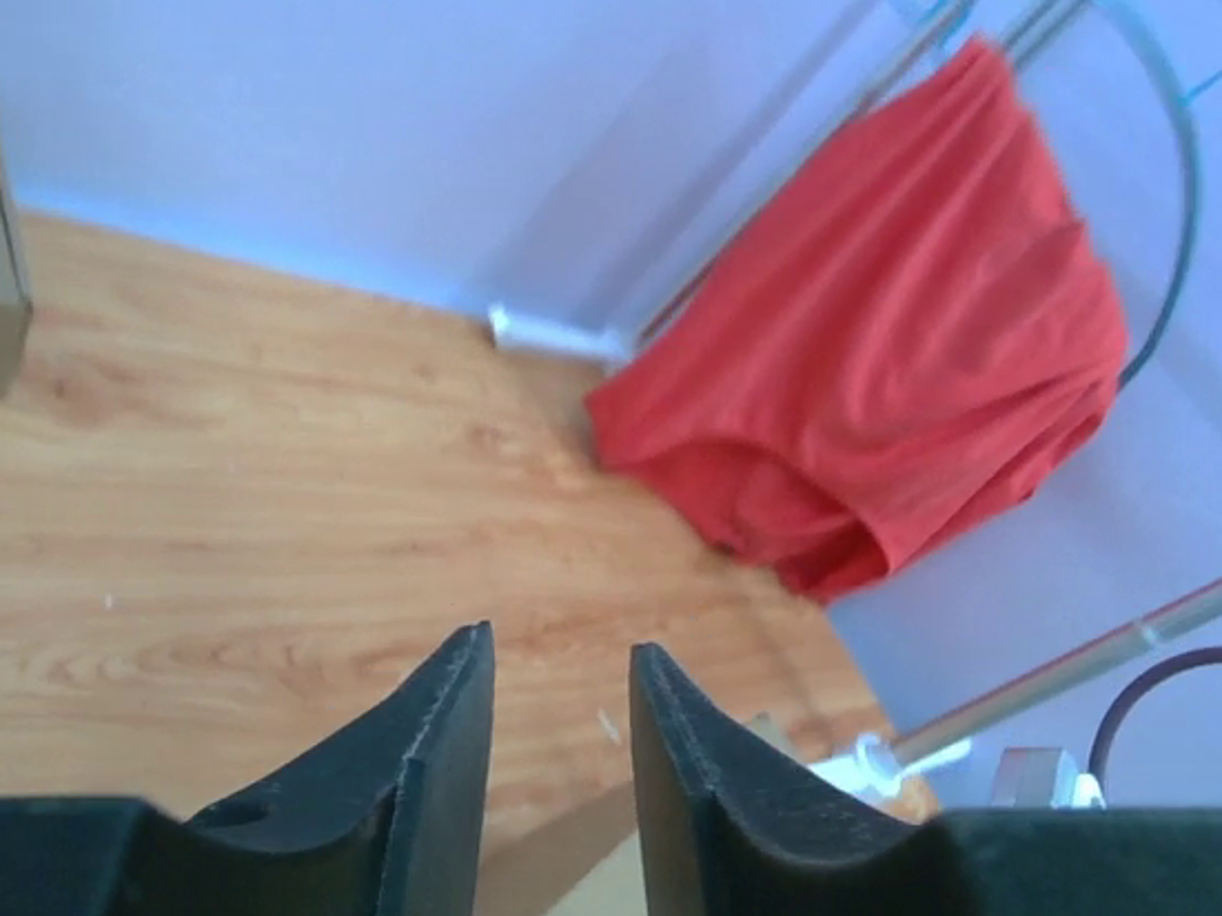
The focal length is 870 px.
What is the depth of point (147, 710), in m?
0.41
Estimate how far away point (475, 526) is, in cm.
63.4
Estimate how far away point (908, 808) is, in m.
0.76
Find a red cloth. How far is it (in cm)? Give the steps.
Pixel: (899, 349)
Endpoints: (707, 539), (1062, 185)
Size in pixels = sqrt((1062 - 707)^2 + (539 - 185)^2) = 501 px
True size: about 39.1 cm
Depth = focal length * true size / size in pixels = 870 * 39.1 / 501 = 67.9 cm
